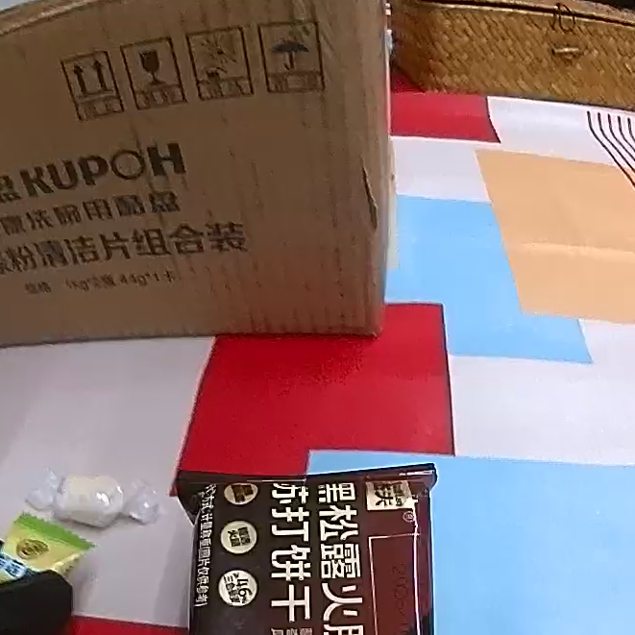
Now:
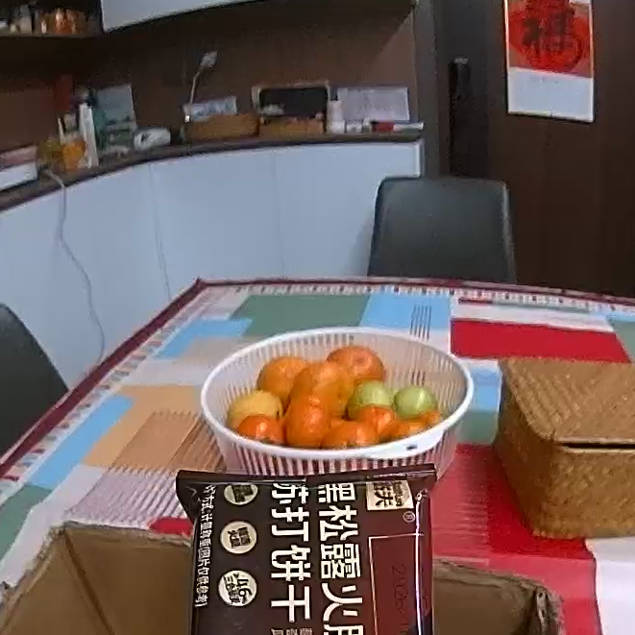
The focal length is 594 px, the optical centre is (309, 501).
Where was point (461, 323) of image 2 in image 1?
hidden
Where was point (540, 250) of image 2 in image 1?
hidden
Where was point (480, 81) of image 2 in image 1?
out of view
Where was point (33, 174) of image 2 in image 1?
out of view
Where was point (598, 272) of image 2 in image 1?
hidden
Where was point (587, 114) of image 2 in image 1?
out of view
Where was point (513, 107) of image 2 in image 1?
out of view
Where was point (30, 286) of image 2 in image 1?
out of view
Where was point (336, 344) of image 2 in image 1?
hidden
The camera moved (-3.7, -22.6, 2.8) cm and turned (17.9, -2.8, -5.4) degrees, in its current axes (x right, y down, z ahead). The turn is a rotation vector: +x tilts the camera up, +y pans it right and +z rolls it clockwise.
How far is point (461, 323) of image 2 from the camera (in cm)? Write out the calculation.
In image 1: hidden, so can't triangulate
Depth by eye ≈ 86.1 cm
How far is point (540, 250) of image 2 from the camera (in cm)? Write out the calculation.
In image 1: hidden, so can't triangulate
Depth by eye ≈ 208.5 cm
